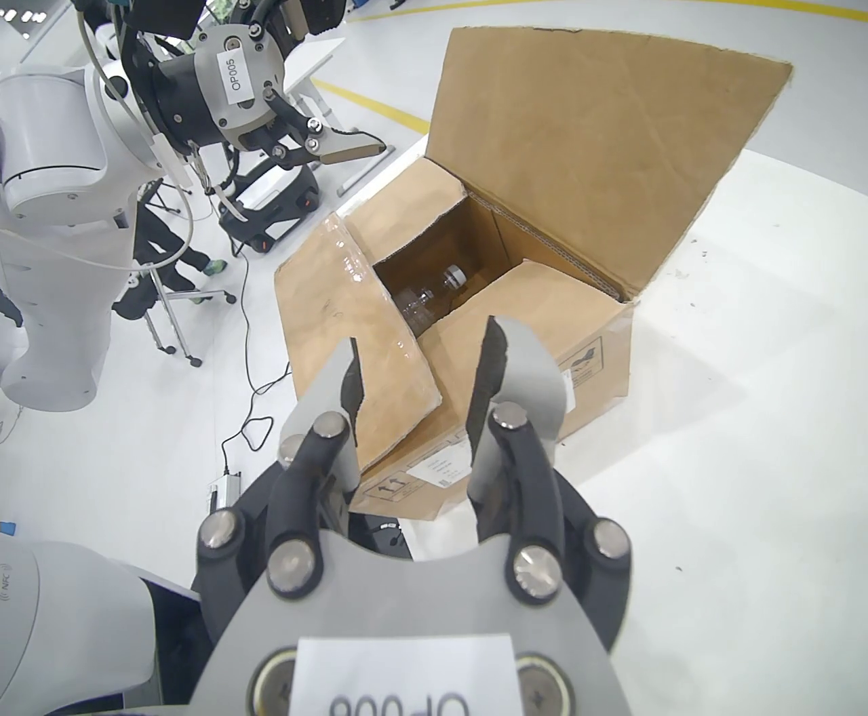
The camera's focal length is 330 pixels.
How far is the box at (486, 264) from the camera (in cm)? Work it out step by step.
Real size ≈ 35.1 cm
Edges: (360, 511), (606, 32)
Size in the image = sqrt((606 - 360)^2 + (511 - 32)^2) = 538 px
Depth = focal length * real size / size in the image = 330 * 35.1 / 538 = 21.5 cm
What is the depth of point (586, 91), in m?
0.20
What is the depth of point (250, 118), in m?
0.21
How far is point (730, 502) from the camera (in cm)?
23.4
